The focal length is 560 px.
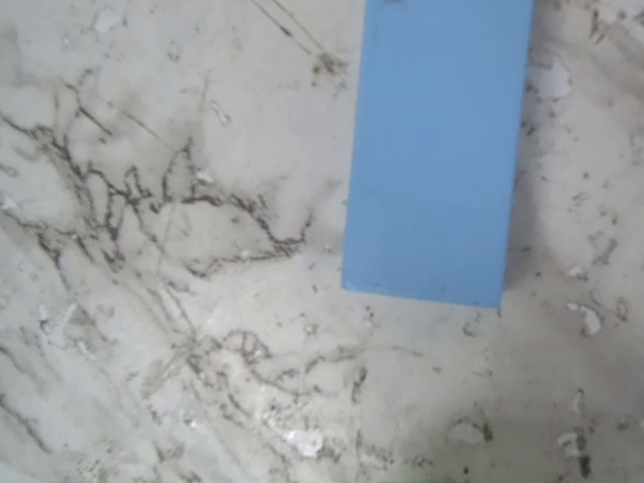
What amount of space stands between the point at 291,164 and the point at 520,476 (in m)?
0.076

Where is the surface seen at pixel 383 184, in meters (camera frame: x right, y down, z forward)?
(0.011, -0.009, 0.098)

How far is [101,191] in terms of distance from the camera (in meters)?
0.129

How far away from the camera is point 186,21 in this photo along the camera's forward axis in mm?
122

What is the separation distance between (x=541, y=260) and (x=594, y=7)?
47mm

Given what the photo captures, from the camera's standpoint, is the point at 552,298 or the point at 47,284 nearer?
the point at 552,298

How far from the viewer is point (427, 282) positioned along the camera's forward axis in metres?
0.096

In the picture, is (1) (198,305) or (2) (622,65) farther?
(1) (198,305)

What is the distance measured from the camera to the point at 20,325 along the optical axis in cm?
13.6

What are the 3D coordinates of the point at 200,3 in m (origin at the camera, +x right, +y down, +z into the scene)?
(-0.023, -0.045, 0.121)

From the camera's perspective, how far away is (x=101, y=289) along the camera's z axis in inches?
5.12

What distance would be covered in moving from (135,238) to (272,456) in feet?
0.167

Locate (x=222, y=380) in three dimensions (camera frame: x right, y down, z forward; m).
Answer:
(-0.019, 0.027, 0.124)

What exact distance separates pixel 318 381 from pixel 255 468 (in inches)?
0.88

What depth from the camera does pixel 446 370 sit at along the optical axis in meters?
0.111

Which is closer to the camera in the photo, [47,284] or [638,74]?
[638,74]

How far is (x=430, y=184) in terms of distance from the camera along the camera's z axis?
0.095 meters

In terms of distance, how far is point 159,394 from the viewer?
128 mm

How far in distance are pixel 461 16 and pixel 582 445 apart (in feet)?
0.264

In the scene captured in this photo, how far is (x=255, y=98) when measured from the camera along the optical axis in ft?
0.390
